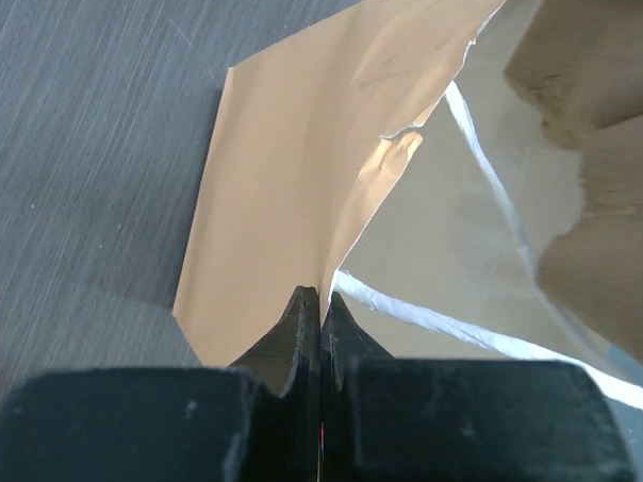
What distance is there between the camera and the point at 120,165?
351 mm

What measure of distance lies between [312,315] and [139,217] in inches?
11.35

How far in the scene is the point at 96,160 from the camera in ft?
1.132

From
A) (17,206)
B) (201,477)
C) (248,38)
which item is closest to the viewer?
(201,477)

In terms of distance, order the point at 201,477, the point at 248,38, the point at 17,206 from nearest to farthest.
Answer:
the point at 201,477, the point at 17,206, the point at 248,38

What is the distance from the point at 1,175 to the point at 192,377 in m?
0.379

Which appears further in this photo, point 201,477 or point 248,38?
point 248,38

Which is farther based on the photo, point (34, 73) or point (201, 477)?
point (34, 73)

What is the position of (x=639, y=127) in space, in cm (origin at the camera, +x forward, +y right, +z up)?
(14.5, 11.3, 4.0)

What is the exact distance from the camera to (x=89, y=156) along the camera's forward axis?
0.344 meters

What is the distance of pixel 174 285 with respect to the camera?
0.363m

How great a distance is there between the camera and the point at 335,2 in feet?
1.373

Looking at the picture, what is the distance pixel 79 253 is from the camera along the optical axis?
34.0cm

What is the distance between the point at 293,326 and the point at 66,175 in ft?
1.039

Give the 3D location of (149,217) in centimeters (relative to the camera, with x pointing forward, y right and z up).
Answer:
(35.8, -14.6, 2.0)

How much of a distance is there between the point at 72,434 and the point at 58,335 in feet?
1.192

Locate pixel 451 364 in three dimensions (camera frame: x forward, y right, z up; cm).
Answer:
(3.5, 1.1, -1.0)

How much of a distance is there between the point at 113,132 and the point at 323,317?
314mm

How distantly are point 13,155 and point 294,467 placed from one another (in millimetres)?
366

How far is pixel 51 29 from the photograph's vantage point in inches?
13.24

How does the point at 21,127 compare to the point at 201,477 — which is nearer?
the point at 201,477

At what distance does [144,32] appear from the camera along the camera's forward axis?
0.359 m

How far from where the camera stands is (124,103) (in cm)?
35.3
